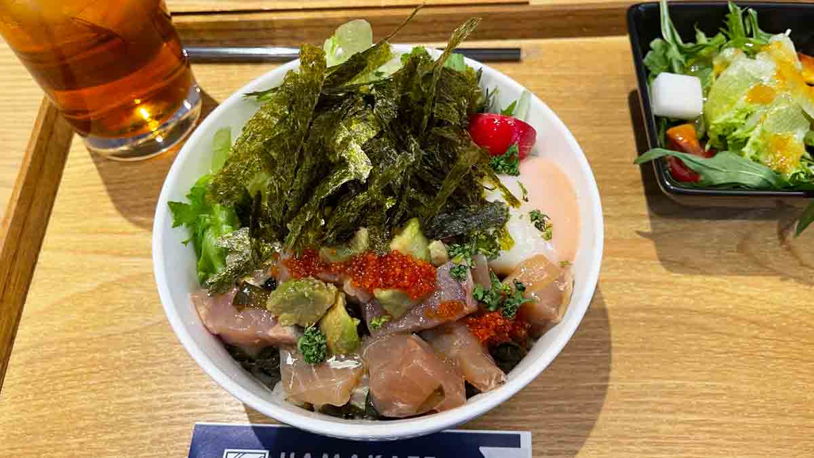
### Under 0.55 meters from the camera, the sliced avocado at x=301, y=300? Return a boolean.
true

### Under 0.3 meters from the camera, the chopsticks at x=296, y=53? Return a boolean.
false

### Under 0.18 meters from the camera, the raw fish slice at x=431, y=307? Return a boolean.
false

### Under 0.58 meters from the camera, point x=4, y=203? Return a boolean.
true

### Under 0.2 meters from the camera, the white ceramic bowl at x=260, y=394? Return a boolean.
false

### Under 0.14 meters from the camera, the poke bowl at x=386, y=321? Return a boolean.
false

